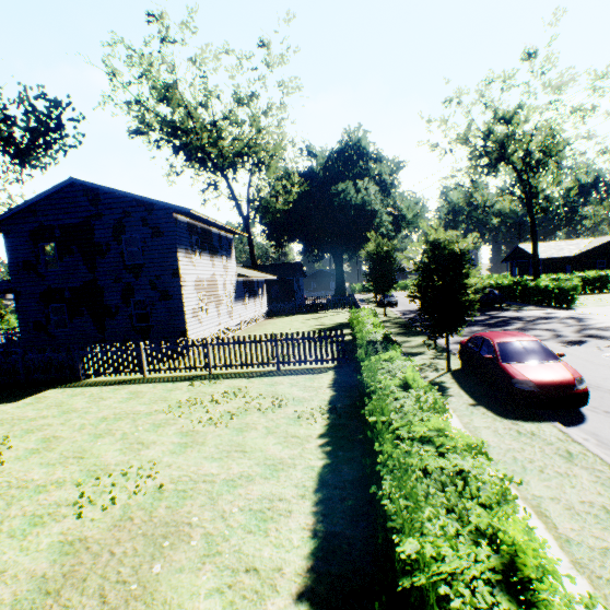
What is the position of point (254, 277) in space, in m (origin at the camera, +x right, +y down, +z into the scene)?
(-4.32, -2.34, 30.44)

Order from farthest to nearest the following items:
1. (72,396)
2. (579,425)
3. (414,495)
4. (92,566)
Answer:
(72,396)
(579,425)
(92,566)
(414,495)

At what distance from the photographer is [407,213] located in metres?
58.9

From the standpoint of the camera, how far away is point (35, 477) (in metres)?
7.73

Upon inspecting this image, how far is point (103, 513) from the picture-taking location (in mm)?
6167

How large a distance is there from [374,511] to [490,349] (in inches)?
295

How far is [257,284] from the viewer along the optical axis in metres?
36.5

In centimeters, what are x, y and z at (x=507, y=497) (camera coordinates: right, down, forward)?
(179, 171, 294)

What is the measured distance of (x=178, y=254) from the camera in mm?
19906

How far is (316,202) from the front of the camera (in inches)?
2052

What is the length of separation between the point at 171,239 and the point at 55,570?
671 inches

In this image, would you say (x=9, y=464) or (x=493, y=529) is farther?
(x=9, y=464)

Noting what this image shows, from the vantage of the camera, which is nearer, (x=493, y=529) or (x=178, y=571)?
(x=493, y=529)

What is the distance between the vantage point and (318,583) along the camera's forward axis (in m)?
4.24

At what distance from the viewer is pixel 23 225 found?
20.8 metres

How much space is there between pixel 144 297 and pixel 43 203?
769 cm

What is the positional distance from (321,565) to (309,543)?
44 centimetres

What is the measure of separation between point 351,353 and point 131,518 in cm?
1276

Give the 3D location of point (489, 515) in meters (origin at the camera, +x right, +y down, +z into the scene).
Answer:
(1.56, 1.79, 2.82)

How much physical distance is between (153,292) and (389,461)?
62.4 feet

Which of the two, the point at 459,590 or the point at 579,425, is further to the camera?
the point at 579,425

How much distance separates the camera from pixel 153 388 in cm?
1417

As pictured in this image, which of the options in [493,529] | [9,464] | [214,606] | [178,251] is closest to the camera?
[493,529]
